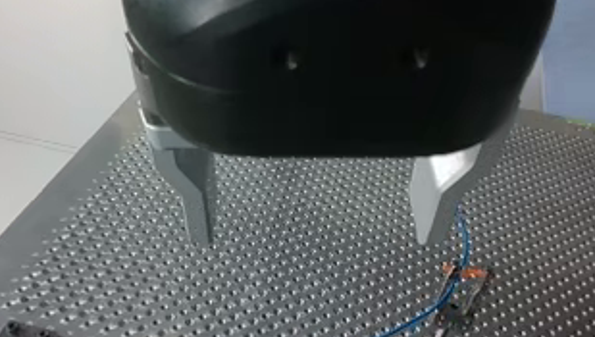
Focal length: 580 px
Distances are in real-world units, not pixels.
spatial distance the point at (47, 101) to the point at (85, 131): 15 cm
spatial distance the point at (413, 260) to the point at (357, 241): 7 cm
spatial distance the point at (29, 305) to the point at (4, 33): 139 cm
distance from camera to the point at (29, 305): 55 cm
